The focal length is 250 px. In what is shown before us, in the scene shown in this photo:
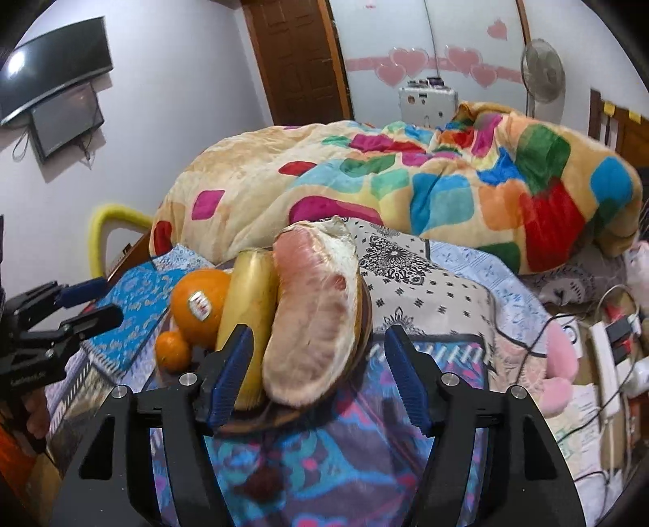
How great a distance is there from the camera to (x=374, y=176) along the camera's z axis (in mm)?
470

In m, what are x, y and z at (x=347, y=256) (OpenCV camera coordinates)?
(0.017, -0.007, 0.143)

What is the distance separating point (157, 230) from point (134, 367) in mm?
557

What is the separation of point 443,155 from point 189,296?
0.578m

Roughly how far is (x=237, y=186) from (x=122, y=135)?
1.129 metres

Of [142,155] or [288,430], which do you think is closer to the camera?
[288,430]

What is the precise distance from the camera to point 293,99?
83.93 inches

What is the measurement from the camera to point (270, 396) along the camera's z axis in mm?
131

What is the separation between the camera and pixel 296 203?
0.393m

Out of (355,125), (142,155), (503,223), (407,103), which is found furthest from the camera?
(407,103)

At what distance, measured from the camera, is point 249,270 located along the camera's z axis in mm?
162

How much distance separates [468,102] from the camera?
0.622m

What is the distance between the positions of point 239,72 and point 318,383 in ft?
8.860

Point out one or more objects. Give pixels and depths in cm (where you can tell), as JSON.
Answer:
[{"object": "small tangerine", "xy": [172, 350], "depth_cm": 16.1}, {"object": "banana", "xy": [247, 312], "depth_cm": 14.7}, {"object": "large orange", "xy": [198, 302], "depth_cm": 16.2}, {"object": "big pomelo wedge", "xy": [316, 320], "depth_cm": 13.4}, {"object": "brown plate", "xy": [365, 320]}]

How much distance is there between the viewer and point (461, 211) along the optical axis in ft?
1.168

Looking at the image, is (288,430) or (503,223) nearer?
(288,430)

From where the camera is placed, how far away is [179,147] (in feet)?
4.484

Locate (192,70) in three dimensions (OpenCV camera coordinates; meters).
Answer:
(-0.953, -1.513, 1.273)
